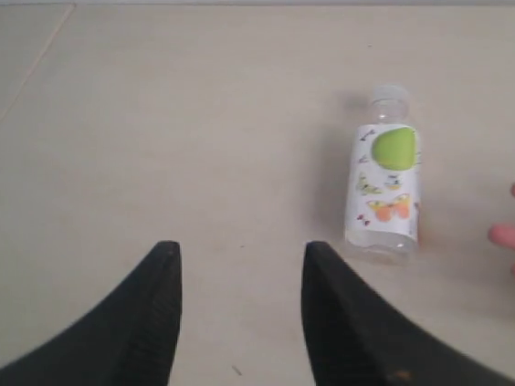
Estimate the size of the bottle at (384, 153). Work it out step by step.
Actual size ≈ 17.6 cm
Opposite edges: (380, 253), (388, 85)
Size in pixels = √((388 - 380)² + (253 - 85)²) = 168 px
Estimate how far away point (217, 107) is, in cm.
63.2
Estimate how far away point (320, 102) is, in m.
0.563
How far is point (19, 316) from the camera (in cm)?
60.5
